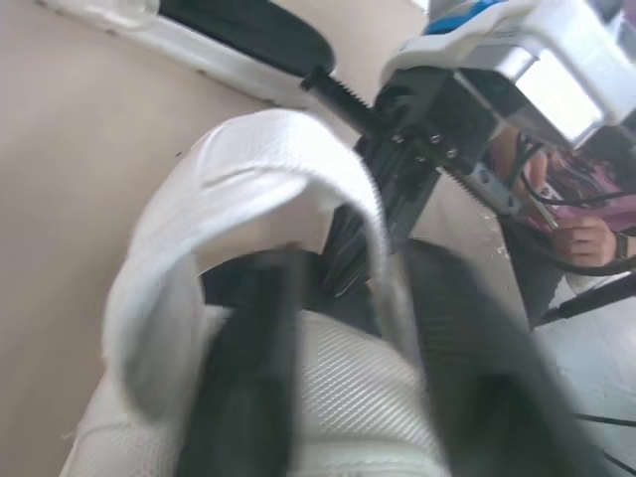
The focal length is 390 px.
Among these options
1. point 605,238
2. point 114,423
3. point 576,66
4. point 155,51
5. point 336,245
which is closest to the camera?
point 114,423

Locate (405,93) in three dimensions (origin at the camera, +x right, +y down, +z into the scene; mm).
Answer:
(38, -63, 171)

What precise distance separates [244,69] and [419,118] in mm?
135

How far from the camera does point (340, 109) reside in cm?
18.1

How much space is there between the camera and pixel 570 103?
0.358 feet

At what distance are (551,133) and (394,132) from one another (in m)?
0.067

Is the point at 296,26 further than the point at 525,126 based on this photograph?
Yes

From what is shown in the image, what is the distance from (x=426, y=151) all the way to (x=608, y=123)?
65 millimetres

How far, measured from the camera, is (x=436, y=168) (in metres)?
0.170

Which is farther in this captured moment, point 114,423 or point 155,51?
point 155,51

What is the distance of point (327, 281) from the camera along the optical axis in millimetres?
156

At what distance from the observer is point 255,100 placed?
265 mm

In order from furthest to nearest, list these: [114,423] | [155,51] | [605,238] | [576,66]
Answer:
[605,238] > [155,51] > [576,66] > [114,423]

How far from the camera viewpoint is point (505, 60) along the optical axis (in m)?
0.110

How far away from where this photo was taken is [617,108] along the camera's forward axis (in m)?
0.106

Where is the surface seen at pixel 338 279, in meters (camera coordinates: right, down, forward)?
(0.007, 0.017, 0.154)

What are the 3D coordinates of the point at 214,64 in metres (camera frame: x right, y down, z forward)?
(-0.066, -0.107, 0.242)

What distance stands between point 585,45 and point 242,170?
4.02 inches

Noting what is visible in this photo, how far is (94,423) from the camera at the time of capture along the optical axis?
0.237 ft

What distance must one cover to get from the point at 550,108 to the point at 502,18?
3.9 centimetres

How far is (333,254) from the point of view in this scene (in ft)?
0.513

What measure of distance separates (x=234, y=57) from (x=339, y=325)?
8.13 inches

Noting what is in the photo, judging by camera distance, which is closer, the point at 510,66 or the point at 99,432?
the point at 99,432
